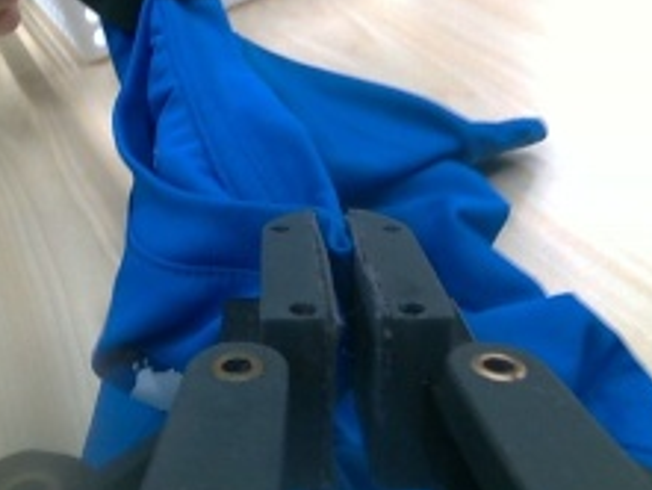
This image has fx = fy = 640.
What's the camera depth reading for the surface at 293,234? 4.0 inches
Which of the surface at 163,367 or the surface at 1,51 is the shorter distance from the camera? the surface at 163,367
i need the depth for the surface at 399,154 8.9 inches
